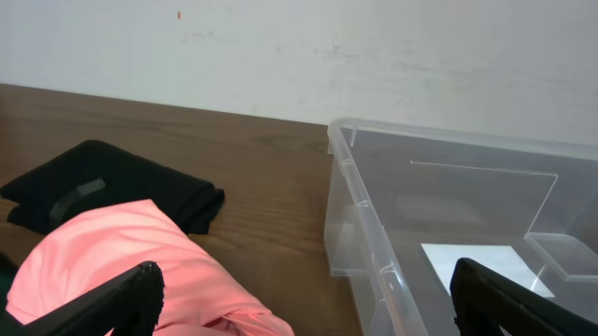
Horizontally, the pink garment at (x=117, y=236) is offset from the gripper to the left.
The forward distance from the fingertips along the gripper's axis to the pink garment at (x=117, y=236) is 11.7 cm.
